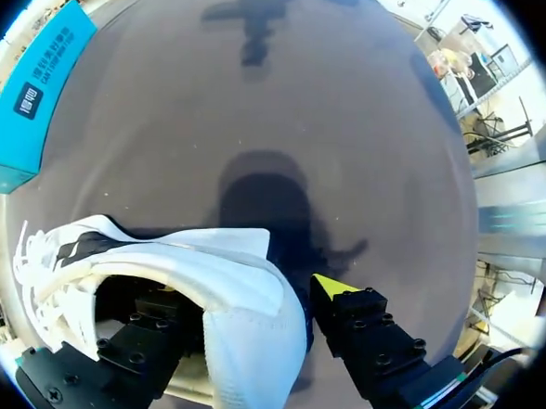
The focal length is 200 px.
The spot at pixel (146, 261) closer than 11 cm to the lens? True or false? true
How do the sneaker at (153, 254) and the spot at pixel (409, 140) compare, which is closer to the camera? the sneaker at (153, 254)
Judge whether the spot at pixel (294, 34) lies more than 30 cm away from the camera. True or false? false
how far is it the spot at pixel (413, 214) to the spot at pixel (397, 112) 10.8 cm
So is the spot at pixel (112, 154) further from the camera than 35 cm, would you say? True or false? false
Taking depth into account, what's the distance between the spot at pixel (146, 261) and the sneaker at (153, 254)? 0.5 cm
